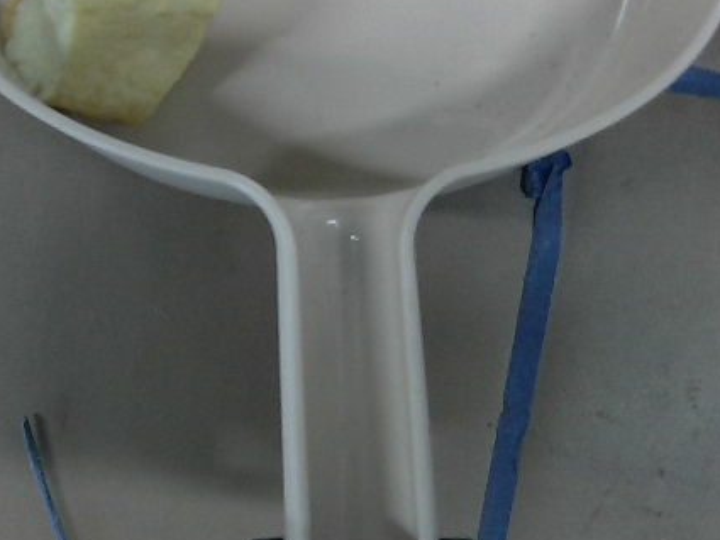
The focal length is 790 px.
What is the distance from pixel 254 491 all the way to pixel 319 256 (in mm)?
137

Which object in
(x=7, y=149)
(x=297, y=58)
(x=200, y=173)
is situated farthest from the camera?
(x=7, y=149)

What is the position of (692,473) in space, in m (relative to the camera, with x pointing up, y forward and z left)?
(-0.070, 0.276, -0.114)

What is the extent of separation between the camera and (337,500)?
0.15 m

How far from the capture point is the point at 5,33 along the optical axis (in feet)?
0.67

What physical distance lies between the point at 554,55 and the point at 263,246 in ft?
0.35

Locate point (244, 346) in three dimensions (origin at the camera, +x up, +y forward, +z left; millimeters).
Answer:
(-26, 265, 39)

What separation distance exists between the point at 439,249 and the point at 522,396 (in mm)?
58

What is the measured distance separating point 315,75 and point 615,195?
113 millimetres

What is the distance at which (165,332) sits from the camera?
263 millimetres

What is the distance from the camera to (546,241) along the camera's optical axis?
0.27m

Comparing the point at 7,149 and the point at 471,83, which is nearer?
the point at 471,83

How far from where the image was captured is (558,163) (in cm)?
27.0

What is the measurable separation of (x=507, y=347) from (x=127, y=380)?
0.427 ft

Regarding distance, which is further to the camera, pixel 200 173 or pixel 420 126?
pixel 420 126

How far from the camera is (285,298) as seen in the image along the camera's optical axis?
15.1 centimetres

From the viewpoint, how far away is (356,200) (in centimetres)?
16.0

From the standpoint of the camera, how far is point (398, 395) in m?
0.15

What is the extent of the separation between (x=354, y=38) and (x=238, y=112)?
3.9 cm

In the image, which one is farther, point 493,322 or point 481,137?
point 493,322

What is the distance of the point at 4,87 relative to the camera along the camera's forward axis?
7.17 inches

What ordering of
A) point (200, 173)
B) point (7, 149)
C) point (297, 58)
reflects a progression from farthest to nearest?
point (7, 149) → point (297, 58) → point (200, 173)

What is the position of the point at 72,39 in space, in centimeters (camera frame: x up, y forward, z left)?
(5.9, 20.0, 7.4)
